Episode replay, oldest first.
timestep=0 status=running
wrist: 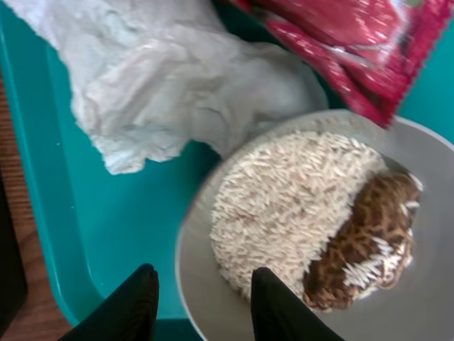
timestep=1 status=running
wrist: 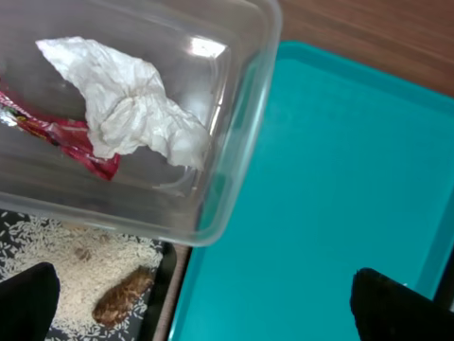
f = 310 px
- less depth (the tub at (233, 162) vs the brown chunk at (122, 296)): the tub
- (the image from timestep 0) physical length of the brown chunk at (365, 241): 6.9cm
